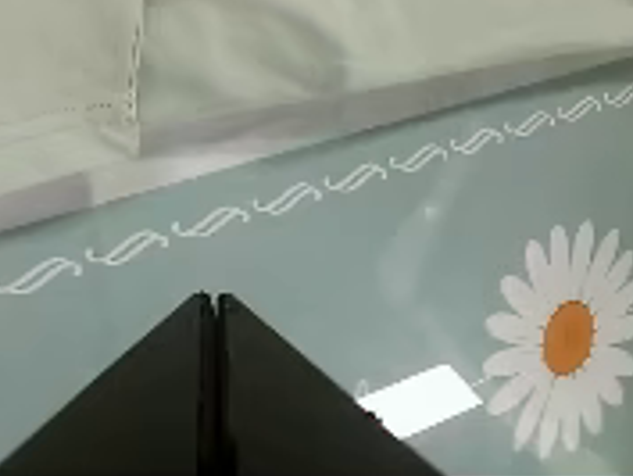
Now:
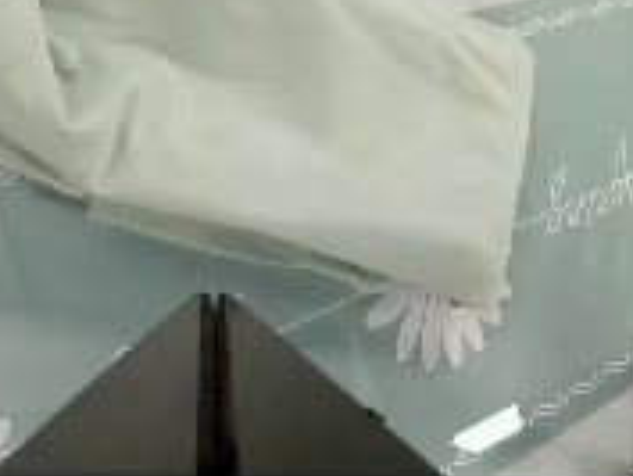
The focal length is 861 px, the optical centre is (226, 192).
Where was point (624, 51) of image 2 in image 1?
out of view
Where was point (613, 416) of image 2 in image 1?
out of view
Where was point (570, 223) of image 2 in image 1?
out of view
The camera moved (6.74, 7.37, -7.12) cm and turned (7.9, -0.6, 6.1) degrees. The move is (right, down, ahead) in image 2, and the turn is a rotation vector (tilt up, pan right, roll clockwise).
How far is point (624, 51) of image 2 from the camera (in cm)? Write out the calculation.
Same point in image 1: out of view, so can't triangulate
Estimated depth ≈ 58.6 cm
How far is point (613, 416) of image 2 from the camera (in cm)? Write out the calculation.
Same point in image 1: out of view, so can't triangulate
Estimated depth ≈ 55.4 cm
